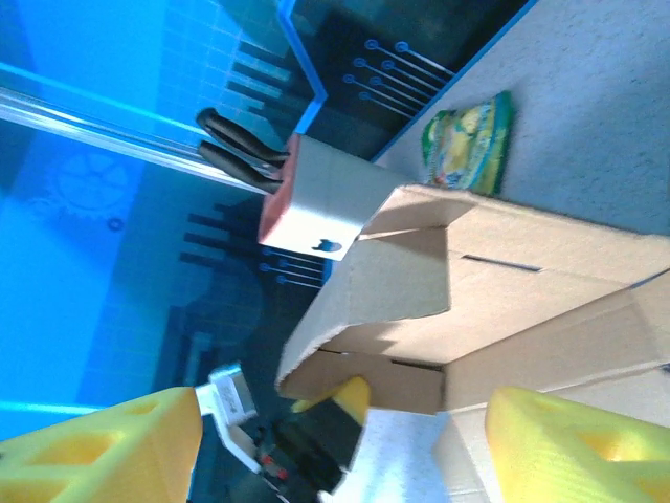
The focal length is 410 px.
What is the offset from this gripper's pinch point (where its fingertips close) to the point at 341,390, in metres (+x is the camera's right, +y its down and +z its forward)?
(0.003, 0.072, 0.231)

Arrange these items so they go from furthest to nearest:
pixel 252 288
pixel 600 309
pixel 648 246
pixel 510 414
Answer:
pixel 252 288 → pixel 600 309 → pixel 648 246 → pixel 510 414

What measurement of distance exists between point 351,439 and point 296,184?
0.303 metres

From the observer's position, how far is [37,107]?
73.6 cm

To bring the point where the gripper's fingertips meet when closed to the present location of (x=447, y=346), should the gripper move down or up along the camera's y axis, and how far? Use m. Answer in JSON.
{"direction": "down", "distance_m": 0.035}

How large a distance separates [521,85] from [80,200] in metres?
0.747

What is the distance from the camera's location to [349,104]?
699mm

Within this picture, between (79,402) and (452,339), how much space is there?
2.104ft

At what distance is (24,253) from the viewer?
688 millimetres

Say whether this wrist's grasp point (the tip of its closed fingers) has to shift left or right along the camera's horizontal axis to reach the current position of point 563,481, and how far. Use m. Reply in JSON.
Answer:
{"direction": "right", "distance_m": 0.034}

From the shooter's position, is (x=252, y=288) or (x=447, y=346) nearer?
(x=447, y=346)

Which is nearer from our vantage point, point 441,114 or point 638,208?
point 638,208

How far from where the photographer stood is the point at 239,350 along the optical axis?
79.1 cm

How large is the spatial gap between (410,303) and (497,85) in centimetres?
44.9

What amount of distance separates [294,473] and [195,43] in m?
0.601

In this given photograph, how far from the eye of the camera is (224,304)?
805mm

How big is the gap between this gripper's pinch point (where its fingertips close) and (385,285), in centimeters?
7.1

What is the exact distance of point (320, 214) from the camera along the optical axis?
513 mm

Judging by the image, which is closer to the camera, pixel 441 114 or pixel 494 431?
pixel 494 431

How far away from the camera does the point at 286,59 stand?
0.624m

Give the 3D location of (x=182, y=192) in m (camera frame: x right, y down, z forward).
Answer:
(-0.315, -0.130, 0.838)

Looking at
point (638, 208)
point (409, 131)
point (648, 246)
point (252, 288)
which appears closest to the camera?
point (648, 246)

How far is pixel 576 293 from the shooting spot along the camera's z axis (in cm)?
22.4

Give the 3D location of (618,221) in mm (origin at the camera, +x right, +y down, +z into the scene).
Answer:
(225, -27, 324)

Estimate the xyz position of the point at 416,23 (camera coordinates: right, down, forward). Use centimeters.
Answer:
(10.7, -31.3, 54.9)

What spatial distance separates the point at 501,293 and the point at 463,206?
0.315 feet

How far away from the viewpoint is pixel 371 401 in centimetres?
34.3
